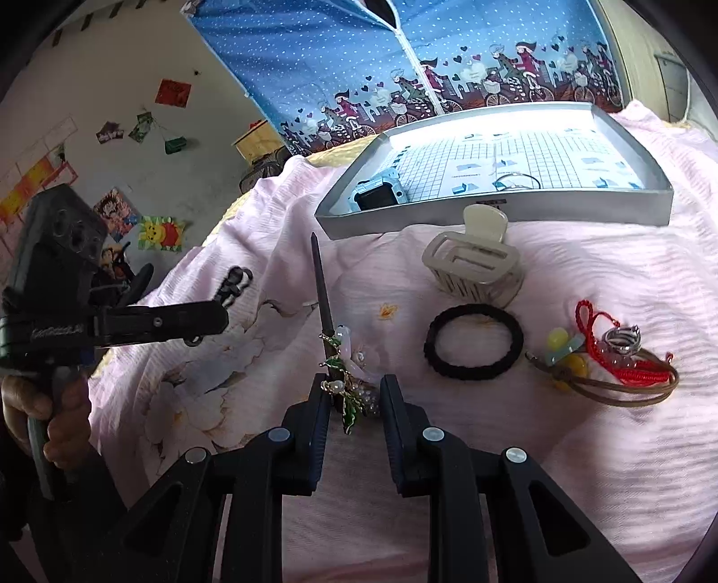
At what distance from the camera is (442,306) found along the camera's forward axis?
0.159 metres

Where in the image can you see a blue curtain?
(341, 58)

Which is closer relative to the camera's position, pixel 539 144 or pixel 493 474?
pixel 493 474

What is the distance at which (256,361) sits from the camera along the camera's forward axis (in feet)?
0.540

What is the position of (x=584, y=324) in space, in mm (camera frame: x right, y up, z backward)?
(109, -5, -97)

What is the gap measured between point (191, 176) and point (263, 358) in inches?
92.95

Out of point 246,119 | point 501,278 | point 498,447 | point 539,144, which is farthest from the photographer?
point 246,119

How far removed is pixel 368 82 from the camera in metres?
0.768

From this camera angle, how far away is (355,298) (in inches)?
7.41

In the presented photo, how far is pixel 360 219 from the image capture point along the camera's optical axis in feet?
0.816

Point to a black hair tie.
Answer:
(474, 341)

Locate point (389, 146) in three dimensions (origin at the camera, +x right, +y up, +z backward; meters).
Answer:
(0.057, 0.271, -0.388)

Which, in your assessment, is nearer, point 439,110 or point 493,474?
point 493,474

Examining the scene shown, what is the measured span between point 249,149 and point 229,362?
172.1 centimetres

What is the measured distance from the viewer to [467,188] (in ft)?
0.772

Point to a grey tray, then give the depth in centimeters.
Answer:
[538, 207], 15.5 centimeters

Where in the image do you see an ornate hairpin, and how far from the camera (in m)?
(334, 359), 0.118 m

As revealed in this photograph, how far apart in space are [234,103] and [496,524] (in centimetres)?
297.5

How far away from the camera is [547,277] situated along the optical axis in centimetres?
13.2

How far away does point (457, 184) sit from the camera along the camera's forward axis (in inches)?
9.64

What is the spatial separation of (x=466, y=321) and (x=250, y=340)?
14.5 centimetres

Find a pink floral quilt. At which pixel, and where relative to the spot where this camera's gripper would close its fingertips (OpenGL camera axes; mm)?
(561, 449), offset (76, -14, 58)

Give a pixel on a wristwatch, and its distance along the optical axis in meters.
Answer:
(377,193), 0.244 meters
